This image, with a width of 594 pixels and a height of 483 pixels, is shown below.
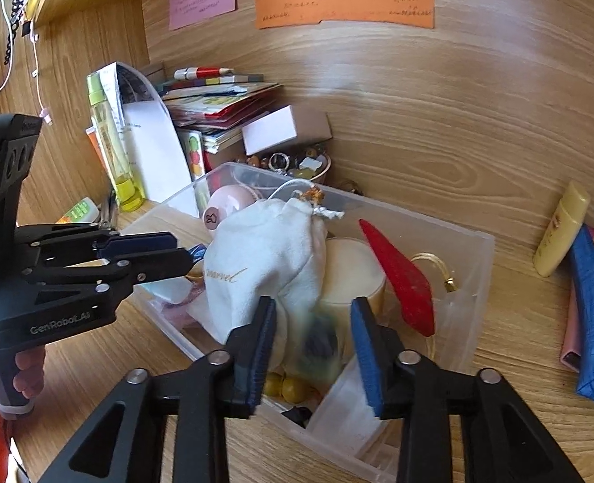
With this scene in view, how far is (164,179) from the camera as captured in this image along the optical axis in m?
0.336

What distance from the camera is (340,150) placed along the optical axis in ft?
1.041

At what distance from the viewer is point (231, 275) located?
13.3 cm

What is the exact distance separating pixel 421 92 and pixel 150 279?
283 mm

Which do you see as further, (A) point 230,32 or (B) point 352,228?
(A) point 230,32

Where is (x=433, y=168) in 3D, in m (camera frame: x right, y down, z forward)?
(0.148, -0.079, 0.268)

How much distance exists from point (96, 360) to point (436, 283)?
1.006 feet

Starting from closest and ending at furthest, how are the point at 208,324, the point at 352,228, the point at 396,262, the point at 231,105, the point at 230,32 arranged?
the point at 396,262
the point at 208,324
the point at 352,228
the point at 231,105
the point at 230,32

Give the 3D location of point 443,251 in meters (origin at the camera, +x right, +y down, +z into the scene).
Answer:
(0.106, 0.008, 0.182)

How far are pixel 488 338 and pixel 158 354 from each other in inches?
10.79

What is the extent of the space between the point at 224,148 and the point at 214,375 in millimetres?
262

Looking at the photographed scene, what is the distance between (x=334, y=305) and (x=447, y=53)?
9.70 inches

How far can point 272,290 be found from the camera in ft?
0.406

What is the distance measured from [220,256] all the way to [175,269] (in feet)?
0.130

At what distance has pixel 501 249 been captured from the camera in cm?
24.7

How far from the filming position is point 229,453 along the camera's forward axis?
137mm

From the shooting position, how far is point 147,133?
0.297m

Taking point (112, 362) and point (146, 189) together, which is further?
point (146, 189)

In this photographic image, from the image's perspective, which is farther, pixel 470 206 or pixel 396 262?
pixel 470 206

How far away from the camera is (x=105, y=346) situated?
199 mm

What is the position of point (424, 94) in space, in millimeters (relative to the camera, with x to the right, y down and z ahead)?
(126, -147, 226)

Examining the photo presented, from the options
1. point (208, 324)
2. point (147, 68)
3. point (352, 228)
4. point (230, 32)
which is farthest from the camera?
point (147, 68)

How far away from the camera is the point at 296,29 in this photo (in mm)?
246
